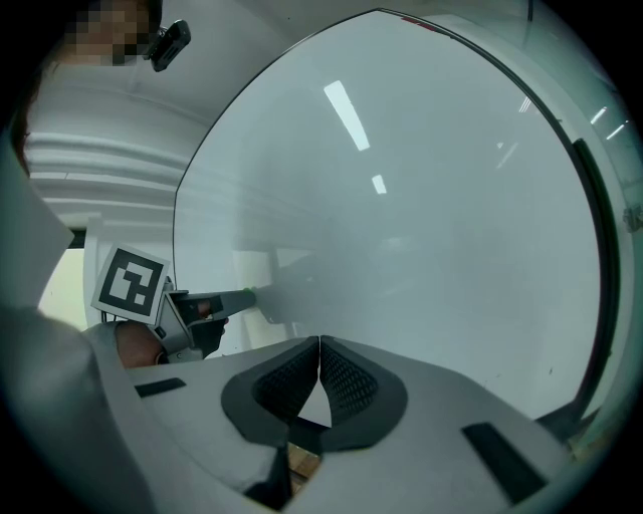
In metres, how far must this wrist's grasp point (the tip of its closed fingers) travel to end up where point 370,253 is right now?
0.08

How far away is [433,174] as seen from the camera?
0.10 m

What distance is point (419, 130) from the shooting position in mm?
106

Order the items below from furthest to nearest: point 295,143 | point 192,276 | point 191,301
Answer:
1. point 192,276
2. point 295,143
3. point 191,301

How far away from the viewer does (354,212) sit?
0.14 metres

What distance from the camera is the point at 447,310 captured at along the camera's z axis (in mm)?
101

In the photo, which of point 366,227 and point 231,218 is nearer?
point 366,227

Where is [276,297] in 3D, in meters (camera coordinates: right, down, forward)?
(-0.060, 0.052, 0.195)

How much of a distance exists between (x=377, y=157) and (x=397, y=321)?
0.516 ft

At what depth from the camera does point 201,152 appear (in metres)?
0.43

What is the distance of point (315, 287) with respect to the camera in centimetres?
16.4

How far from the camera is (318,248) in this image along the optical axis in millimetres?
162

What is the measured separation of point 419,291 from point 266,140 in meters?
0.31

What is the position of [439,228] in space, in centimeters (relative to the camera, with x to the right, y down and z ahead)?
(9.6, -2.5, 10.5)

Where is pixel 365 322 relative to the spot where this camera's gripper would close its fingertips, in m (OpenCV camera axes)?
(0.048, 0.008, 0.031)

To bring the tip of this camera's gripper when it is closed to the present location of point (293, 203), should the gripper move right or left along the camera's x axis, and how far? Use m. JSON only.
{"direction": "left", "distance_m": 0.028}

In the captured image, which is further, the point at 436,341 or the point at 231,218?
the point at 231,218

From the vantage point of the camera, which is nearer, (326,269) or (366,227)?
(366,227)

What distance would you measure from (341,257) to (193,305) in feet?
0.53

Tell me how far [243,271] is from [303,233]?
135 mm

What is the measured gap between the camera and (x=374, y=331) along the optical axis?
0.13m

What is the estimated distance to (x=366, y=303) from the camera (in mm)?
137

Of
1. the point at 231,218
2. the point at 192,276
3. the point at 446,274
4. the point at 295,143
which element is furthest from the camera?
the point at 192,276

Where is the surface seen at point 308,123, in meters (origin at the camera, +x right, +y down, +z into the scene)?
(-0.018, -0.187, 0.170)

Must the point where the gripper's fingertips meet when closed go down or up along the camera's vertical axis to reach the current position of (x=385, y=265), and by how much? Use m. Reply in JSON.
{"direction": "up", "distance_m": 0.047}

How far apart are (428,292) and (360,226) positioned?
0.276ft

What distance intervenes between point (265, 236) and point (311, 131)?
15.8 centimetres
